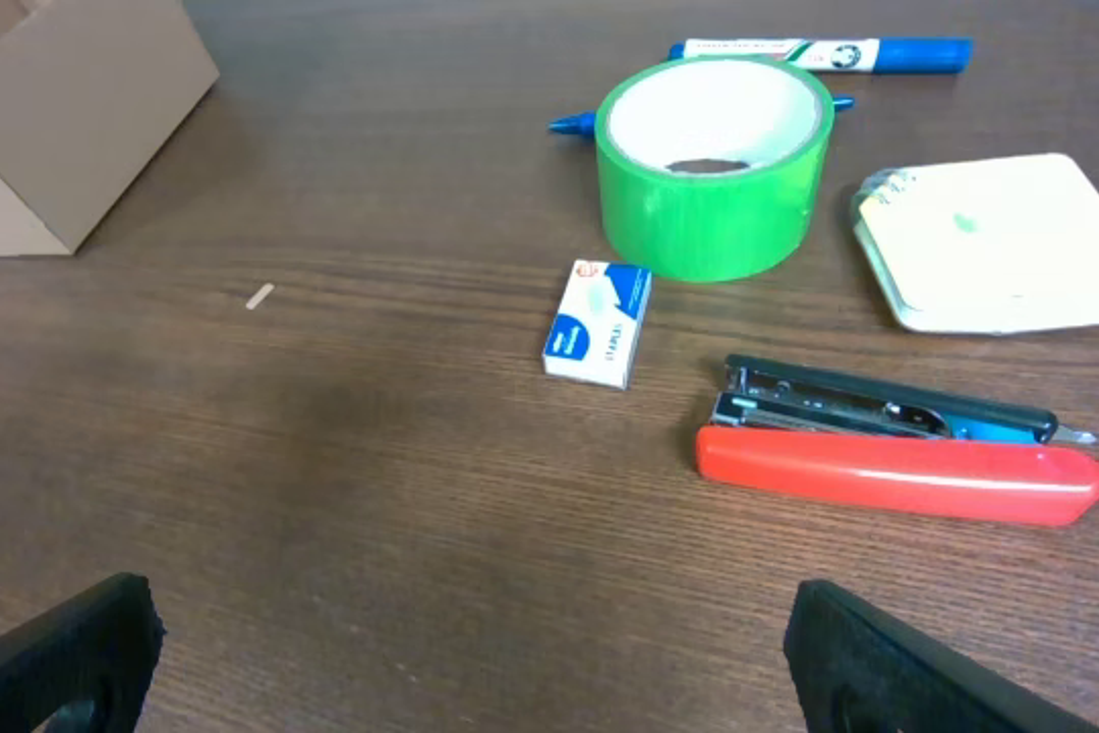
Can you tell how far the green tape roll located at (709, 227) is from the camera, in cm?
The picture puts the green tape roll located at (709, 227) at a depth of 25.2cm.
To pick up the green tape roll located at (709, 227), how wide is it across, in cm?
The green tape roll located at (709, 227) is approximately 8.2cm in width.
If you measured straight from the green tape roll located at (709, 227) to the blue marker located at (868, 53) with a ruler, what would you get, in cm?
The direct distance between the green tape roll located at (709, 227) and the blue marker located at (868, 53) works out to 16.5cm.
